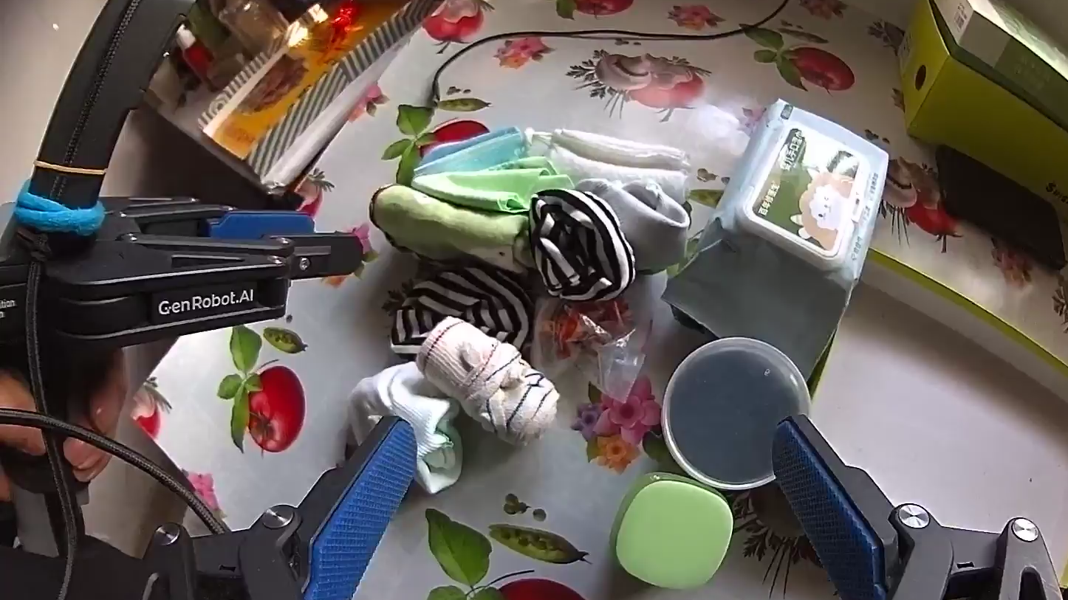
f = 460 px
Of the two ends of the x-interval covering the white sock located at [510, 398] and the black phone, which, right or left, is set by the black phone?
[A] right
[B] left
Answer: [A] right
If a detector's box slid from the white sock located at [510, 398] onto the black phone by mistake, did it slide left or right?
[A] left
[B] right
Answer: [B] right
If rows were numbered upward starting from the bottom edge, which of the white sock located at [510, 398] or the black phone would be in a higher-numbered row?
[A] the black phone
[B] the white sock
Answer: [A] the black phone
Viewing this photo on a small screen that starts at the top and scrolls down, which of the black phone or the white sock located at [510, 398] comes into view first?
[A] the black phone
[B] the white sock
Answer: [A] the black phone
